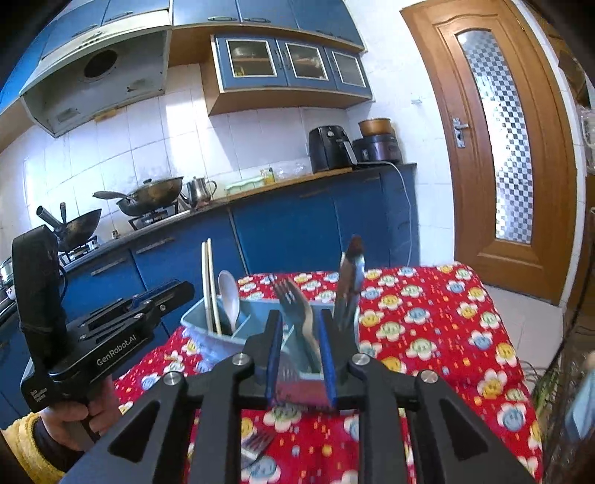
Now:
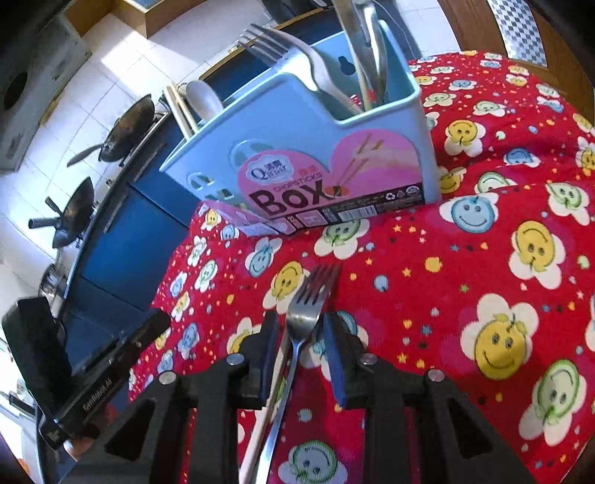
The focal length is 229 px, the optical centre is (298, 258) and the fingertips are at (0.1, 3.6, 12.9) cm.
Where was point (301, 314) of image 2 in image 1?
[246, 452]
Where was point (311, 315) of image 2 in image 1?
[252, 455]
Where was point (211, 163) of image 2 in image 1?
[213, 348]
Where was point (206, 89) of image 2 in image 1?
[233, 289]
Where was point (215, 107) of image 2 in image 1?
[234, 316]
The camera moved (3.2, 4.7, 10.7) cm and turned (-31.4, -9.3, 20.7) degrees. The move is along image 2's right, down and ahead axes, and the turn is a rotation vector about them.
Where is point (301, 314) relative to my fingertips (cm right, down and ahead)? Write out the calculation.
Match in image 1: (246, 452)
Lens distortion: too large to triangulate
Depth ≈ 12.3 cm
Right of the camera = (x - centre x) × depth / focal length = (301 - 298) × 12.3 / 229 = 0.2 cm
Down from the camera = (y - centre y) × depth / focal length = (314 - 258) × 12.3 / 229 = 3.0 cm
From the fingertips = (right, down, depth) - fingertips = (0.2, 3.0, 12.3) - (0.1, 3.6, 12.9) = (0.1, -0.6, -0.6) cm
Between the fingers? yes
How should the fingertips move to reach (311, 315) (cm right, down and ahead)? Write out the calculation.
Match in image 1: (252, 455)
Lens distortion: too large to triangulate
Depth ≈ 12.0 cm
Right of the camera = (x - centre x) × depth / focal length = (311 - 298) × 12.0 / 229 = 0.7 cm
Down from the camera = (y - centre y) × depth / focal length = (315 - 258) × 12.0 / 229 = 3.0 cm
From the fingertips = (right, down, depth) - fingertips = (0.7, 3.0, 12.0) - (0.1, 3.6, 12.9) = (0.6, -0.6, -0.9) cm
Between the fingers? yes
